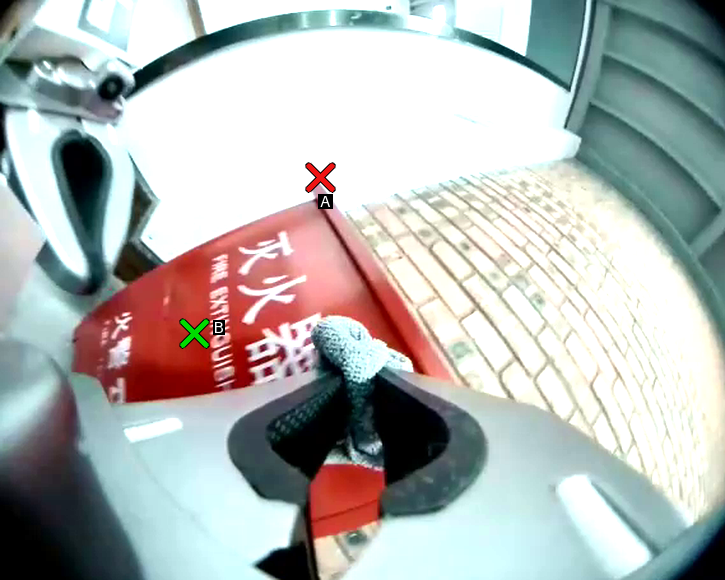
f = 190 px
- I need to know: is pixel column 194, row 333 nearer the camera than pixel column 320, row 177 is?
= Yes
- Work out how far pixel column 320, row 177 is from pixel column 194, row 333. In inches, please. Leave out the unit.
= 18.8
